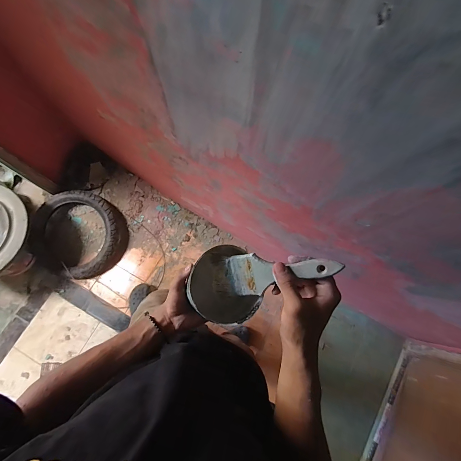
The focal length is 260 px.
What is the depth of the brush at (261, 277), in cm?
37.1
